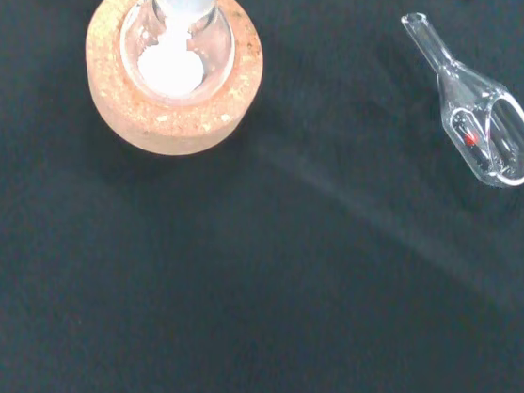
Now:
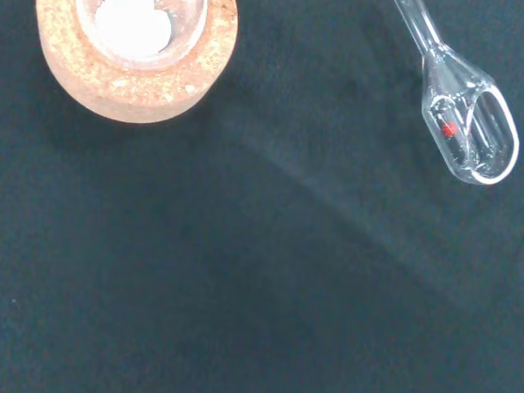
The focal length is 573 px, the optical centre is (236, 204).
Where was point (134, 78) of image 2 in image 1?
[174, 113]
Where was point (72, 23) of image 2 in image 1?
[118, 71]
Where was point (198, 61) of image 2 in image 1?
[231, 93]
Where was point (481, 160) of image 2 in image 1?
[504, 164]
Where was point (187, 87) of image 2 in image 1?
[223, 117]
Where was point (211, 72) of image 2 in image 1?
[242, 102]
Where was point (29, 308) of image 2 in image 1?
[94, 329]
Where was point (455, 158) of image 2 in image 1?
[480, 164]
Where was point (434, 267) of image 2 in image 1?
[471, 270]
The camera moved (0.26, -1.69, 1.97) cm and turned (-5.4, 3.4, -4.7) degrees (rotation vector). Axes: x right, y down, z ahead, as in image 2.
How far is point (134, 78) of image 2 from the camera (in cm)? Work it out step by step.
Same point in image 1: (174, 113)
Lens distortion: small
Corrected for the turn = (174, 113) rotated by (5.4, -3.4, 4.7) degrees = (148, 49)
Shift in y = 49 - 78 = -29 px
Pixels from centre = 49 - 204 = -155 px
Depth = (focal length * move down - pixels from centre * move ahead) / shift = (573 * (-1.69) - (-155) * 1.97) / (-29) = (-968.37 - (-305.35)) / (-29) = -663.02 / (-29) = 22.9 cm
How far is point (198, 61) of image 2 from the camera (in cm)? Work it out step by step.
Same point in image 1: (231, 93)
Lens distortion: small
Corrected for the turn = (231, 93) rotated by (5.4, -3.4, 4.7) degrees = (208, 34)
Shift in y = 34 - 61 = -27 px
Pixels from centre = 34 - 204 = -170 px
Depth = (focal length * move down - pixels from centre * move ahead) / shift = (573 * (-1.69) - (-170) * 1.97) / (-27) = (-968.37 - (-334.9)) / (-27) = -633.47 / (-27) = 23.5 cm
